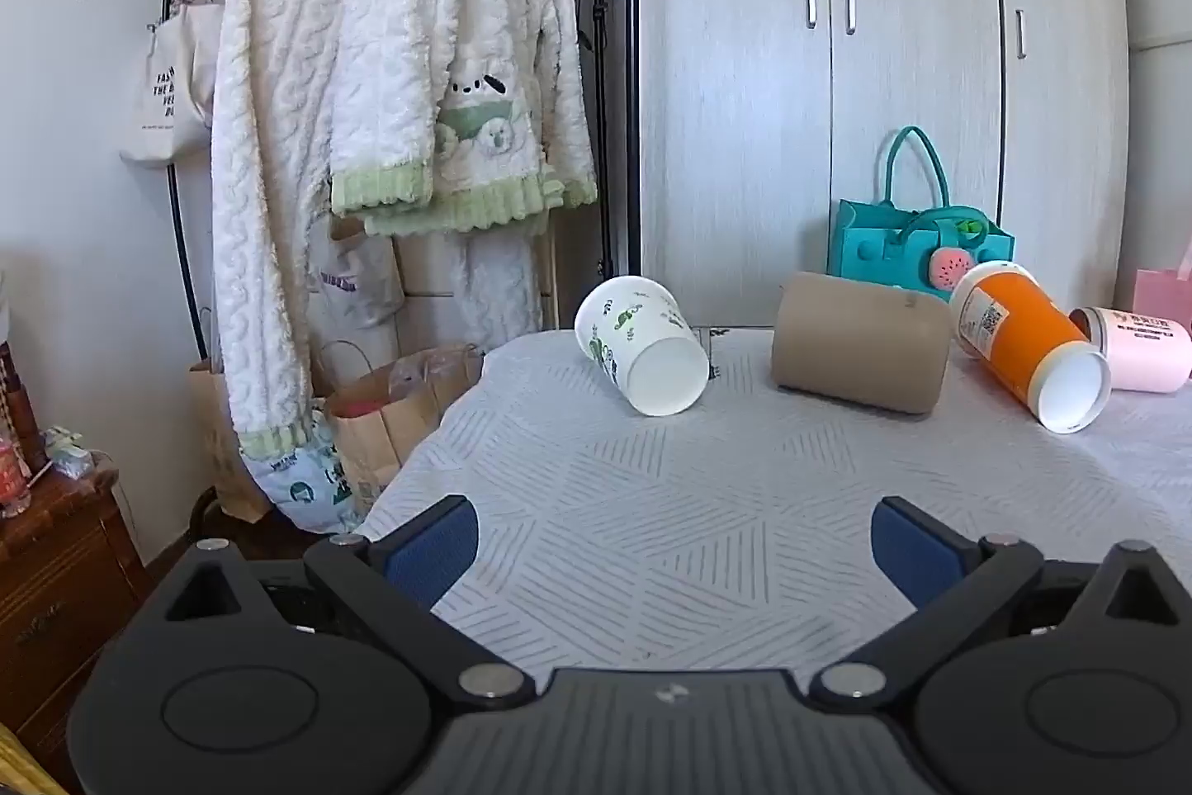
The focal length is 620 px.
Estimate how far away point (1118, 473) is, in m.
0.27
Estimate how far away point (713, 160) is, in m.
1.00
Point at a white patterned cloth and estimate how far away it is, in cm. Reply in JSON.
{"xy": [708, 535], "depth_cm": 24.8}
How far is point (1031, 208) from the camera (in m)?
1.01
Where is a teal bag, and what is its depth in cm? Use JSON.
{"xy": [877, 244], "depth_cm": 85.3}
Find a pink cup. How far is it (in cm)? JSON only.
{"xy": [1148, 352], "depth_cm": 35.4}
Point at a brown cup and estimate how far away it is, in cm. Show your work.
Position in the image: (873, 345)
Edges: (850, 401), (873, 284)
Apparent span = √((873 − 850)² + (401 − 284)²) = 119 px
True span ≈ 7.0 cm
Depth = focal length × true span ÷ apparent span = 620 × 7.0 ÷ 119 = 36.5 cm
